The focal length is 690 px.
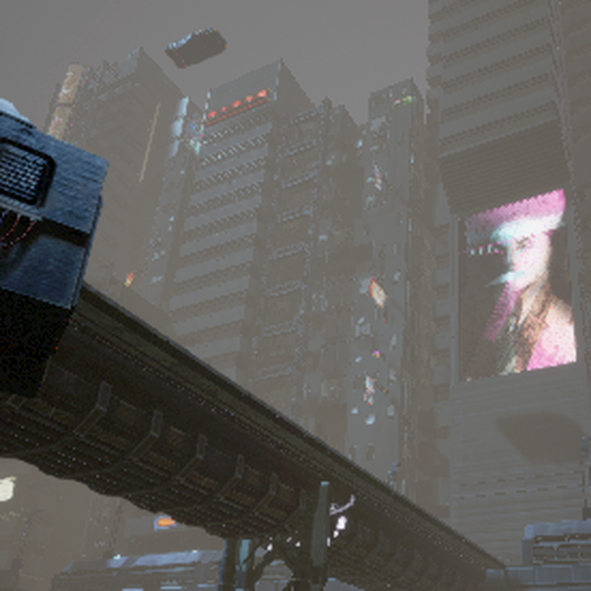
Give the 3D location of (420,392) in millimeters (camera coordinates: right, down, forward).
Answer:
(10875, 8487, 57738)

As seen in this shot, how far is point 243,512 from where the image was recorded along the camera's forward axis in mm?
16567

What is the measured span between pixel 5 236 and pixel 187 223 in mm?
67163

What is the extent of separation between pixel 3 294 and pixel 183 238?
71.5 meters

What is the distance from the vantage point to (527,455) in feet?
133

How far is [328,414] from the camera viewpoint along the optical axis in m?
54.8

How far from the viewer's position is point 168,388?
1425cm

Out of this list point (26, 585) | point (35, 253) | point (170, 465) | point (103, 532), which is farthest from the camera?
point (26, 585)

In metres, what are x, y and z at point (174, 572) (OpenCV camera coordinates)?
(-6.86, 15.84, 38.09)

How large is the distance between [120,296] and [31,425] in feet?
166

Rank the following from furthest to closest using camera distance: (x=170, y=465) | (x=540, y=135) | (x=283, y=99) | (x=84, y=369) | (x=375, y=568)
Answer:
1. (x=283, y=99)
2. (x=540, y=135)
3. (x=375, y=568)
4. (x=170, y=465)
5. (x=84, y=369)

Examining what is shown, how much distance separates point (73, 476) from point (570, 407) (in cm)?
3429

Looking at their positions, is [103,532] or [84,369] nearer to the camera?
[84,369]

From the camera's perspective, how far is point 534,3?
57.8 meters

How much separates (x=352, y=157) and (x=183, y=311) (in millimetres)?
21259

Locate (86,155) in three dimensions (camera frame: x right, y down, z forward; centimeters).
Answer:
(-142, -92, 533)

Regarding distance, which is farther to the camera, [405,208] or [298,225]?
[298,225]

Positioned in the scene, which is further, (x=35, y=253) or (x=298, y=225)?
(x=298, y=225)

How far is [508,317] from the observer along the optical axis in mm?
69122

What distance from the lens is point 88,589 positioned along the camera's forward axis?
135ft

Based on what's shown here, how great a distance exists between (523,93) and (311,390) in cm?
2785

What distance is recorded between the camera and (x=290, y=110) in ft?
249

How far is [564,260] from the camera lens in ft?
209
